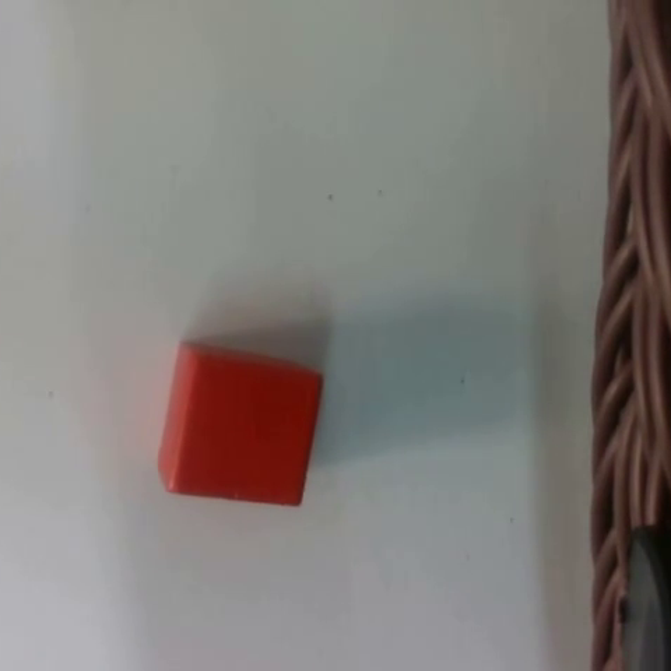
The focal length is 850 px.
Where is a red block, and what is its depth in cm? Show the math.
Pixel: (239, 424)
Opposite edges: (167, 413), (311, 441)
Size in the image = √((311 - 167)² + (441 - 413)²) = 147 px
Actual size ≈ 3.3 cm
Depth = focal length × actual size / size in the image = 850 × 3.3 / 147 = 19.1 cm
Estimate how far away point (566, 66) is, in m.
0.230
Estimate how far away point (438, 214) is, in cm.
22.1
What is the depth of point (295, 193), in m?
0.207
